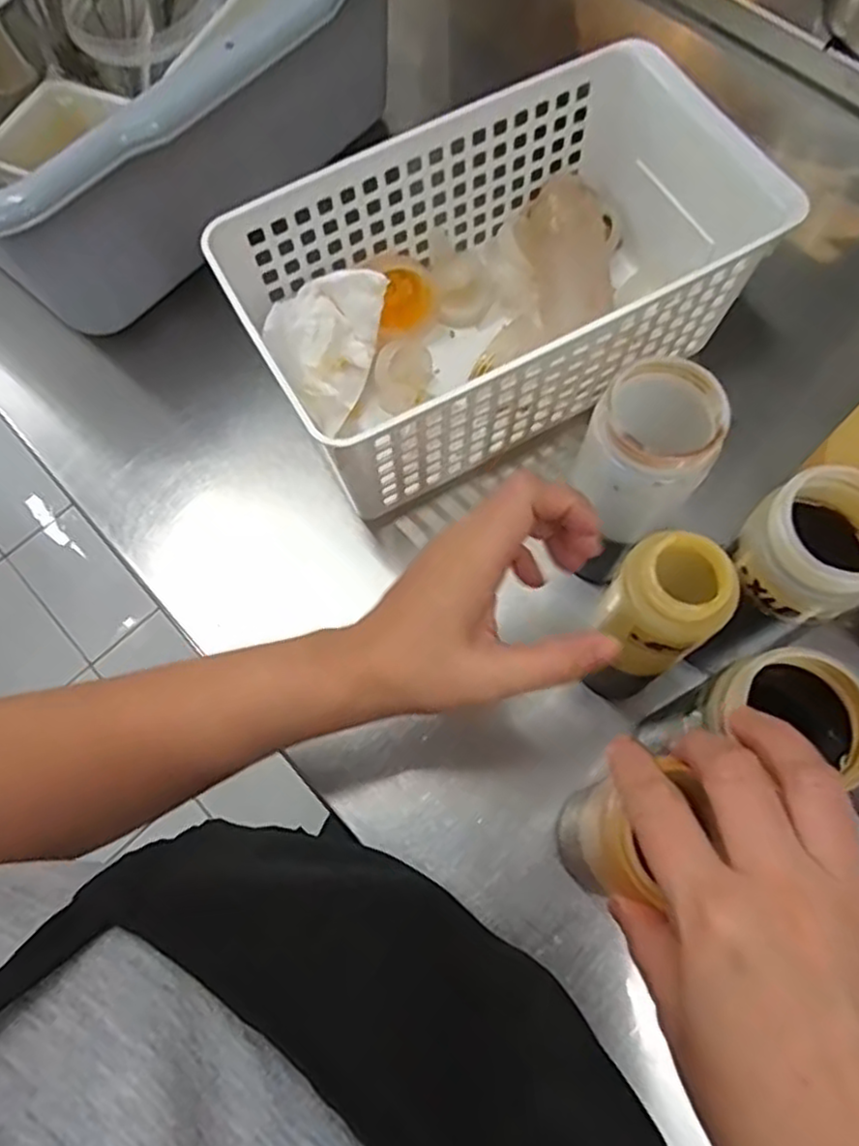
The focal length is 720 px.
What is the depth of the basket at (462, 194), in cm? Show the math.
Endpoints: (279, 384), (747, 137)
Real size ≈ 32.7 cm
Size in pixels = √((747 - 279)² + (384 - 137)²) = 529 px
Depth = focal length × real size / size in pixels = 720 × 32.7 / 529 = 44.5 cm
